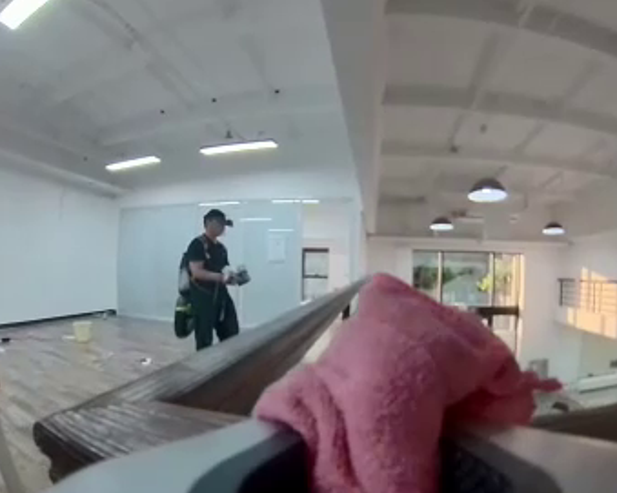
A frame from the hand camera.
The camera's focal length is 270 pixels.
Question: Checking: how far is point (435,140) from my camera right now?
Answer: 4.48 metres.

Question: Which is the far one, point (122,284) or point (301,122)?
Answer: Point (122,284).

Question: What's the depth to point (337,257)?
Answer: 6.76 metres.

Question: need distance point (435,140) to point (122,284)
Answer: 6.82 metres.

